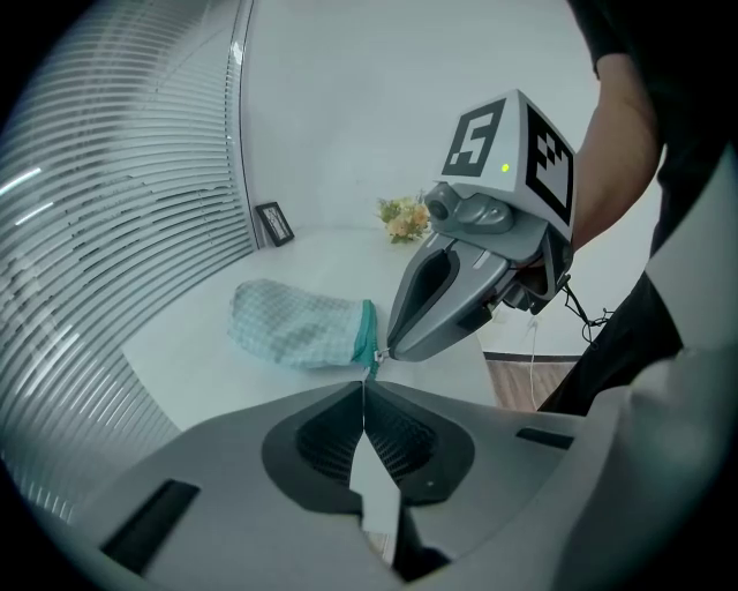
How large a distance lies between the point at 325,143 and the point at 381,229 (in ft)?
1.413

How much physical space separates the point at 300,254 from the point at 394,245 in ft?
0.988

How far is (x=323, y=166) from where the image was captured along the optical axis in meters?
0.615

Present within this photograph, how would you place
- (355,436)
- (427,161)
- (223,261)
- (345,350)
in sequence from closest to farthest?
(355,436), (345,350), (223,261), (427,161)

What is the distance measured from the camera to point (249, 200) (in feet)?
1.577

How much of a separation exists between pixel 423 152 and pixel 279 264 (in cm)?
66.9

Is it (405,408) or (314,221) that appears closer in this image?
(405,408)

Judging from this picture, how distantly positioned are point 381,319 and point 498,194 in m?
0.213

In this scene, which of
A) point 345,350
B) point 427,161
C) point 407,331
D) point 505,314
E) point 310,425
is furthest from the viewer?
point 505,314

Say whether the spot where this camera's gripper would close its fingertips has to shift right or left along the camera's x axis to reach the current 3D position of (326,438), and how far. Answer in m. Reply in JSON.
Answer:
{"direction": "left", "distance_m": 0.027}

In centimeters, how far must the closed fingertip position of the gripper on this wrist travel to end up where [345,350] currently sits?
8.7

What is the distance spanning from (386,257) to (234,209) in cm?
52.6

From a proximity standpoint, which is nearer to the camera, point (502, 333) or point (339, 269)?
point (339, 269)

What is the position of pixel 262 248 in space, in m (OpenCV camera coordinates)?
(-0.380, -0.169, 0.562)

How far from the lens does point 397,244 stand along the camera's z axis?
563 mm

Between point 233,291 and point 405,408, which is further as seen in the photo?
point 233,291

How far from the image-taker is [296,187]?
2.192ft

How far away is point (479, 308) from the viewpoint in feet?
0.316

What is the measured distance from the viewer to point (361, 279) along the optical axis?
0.361 meters

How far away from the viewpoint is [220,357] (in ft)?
0.629

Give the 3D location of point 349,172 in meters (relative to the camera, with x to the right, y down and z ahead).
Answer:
(-0.071, -0.504, 0.623)

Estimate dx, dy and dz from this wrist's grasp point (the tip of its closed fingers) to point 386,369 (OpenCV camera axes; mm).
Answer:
(14, 32, 79)

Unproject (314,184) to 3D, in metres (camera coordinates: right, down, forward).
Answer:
(-0.229, -0.482, 0.658)

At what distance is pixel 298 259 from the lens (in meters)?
0.464

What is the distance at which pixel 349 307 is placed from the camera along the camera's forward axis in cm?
26.2

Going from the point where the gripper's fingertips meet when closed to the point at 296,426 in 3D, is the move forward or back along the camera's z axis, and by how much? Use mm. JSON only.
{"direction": "back", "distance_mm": 55}

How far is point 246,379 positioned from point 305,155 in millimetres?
811
